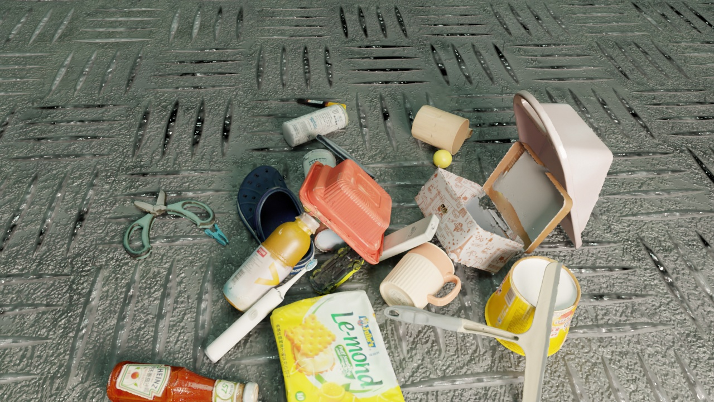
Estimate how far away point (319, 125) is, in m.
1.131
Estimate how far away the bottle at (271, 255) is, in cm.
84.4
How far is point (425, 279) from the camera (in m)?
0.812
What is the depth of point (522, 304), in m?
0.768
